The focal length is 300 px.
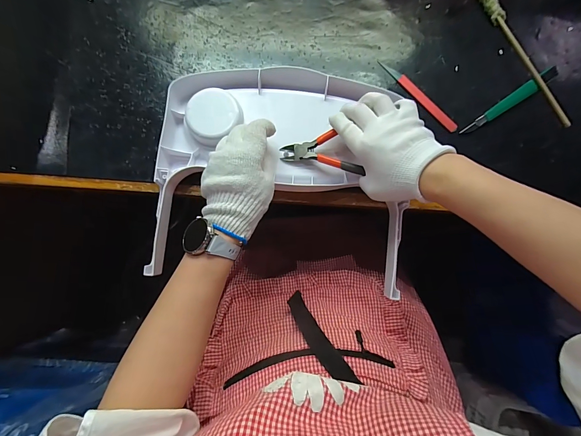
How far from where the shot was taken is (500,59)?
446mm

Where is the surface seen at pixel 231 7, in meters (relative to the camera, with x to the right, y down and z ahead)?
(-0.088, -0.316, 0.456)

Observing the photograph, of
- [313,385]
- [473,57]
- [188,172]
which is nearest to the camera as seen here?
[313,385]

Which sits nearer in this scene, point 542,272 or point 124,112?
point 542,272

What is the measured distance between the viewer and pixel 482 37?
45.2 cm

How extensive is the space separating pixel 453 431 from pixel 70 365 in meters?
0.943

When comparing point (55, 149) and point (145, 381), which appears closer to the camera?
point (145, 381)

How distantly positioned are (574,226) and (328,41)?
38.2 centimetres

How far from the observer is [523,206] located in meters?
0.273

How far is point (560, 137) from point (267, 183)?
412 mm

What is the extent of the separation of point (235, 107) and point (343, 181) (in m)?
0.175

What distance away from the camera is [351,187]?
0.404 m

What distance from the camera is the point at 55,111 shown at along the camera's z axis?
43.2cm

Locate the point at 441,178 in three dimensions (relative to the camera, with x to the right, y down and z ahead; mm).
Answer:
(150, -39, 303)

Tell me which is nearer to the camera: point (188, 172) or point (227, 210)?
point (227, 210)

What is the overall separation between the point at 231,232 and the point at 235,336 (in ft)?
0.690

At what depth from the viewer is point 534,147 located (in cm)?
42.7

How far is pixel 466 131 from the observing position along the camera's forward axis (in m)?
0.436

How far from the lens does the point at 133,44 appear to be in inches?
17.75

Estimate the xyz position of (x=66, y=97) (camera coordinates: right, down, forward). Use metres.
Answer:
(-0.323, -0.173, 0.437)

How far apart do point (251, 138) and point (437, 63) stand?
317 millimetres

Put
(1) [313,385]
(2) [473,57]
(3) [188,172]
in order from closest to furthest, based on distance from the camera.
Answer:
(1) [313,385] → (3) [188,172] → (2) [473,57]

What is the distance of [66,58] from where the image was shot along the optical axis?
44.5 cm
